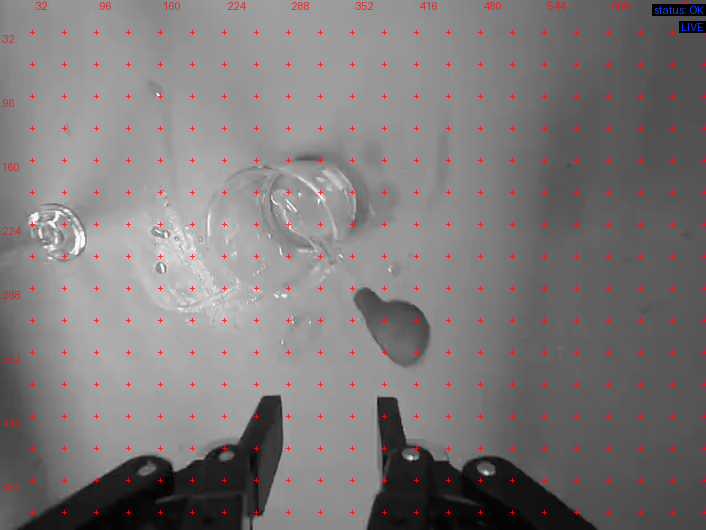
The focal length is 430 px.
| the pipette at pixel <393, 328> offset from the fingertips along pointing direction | 0.057 metres |
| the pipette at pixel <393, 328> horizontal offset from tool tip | 0.027 metres to the right |
